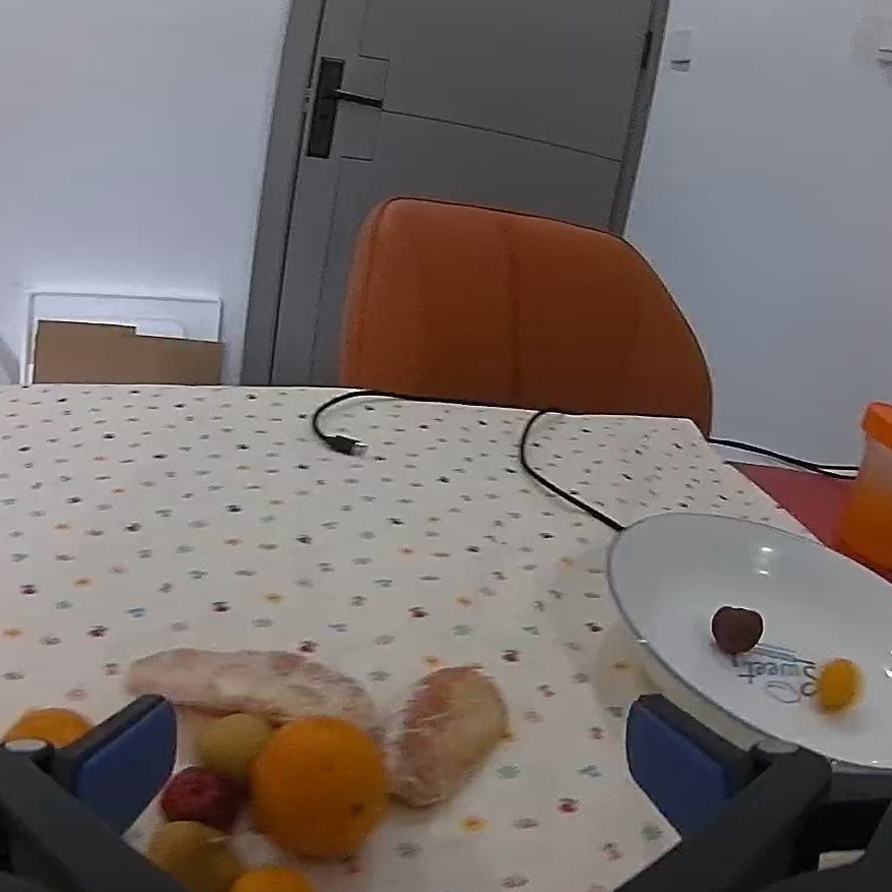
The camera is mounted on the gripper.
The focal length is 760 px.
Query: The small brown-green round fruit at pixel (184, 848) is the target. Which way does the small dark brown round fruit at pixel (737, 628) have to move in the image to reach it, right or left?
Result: left
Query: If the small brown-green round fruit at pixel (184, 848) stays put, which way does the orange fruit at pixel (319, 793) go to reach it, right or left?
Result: left
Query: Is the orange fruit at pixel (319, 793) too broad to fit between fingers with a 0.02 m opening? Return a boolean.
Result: true
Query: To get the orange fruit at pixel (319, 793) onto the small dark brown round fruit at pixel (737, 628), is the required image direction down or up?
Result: up
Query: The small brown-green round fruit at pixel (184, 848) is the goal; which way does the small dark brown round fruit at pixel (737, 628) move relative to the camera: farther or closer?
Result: closer
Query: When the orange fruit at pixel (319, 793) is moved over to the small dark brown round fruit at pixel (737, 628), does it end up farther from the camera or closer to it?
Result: farther
